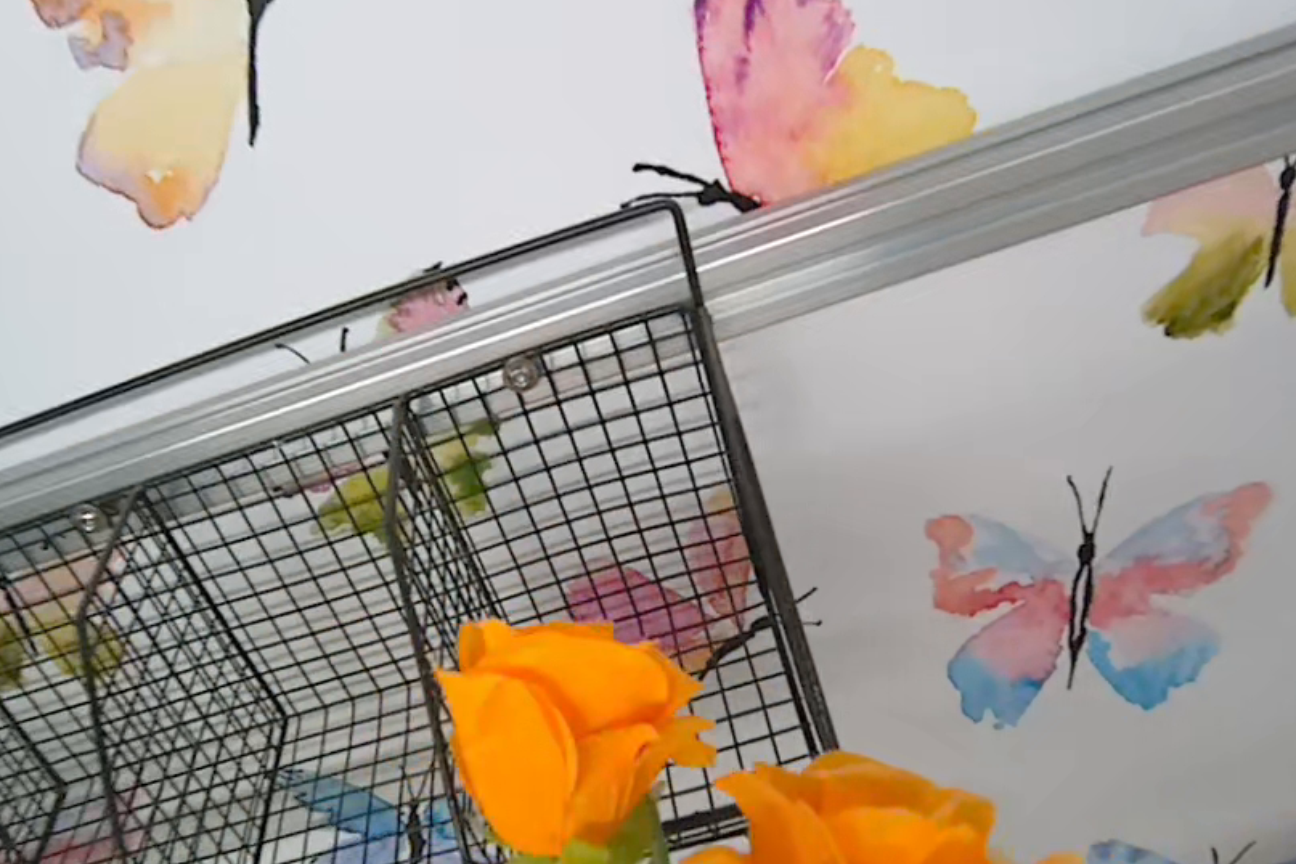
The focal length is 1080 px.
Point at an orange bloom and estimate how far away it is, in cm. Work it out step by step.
Pixel: (569, 702)
Opposite edges: (456, 753), (685, 702)
Span in the image = √((685 − 456)² + (753 − 702)²) = 235 px
Physical span ≈ 5.7 cm
Depth = focal length × physical span / span in the image = 1080 × 5.7 / 235 = 26.2 cm
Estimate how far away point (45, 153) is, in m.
0.38
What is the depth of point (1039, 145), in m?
0.37
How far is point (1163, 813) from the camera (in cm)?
54.2
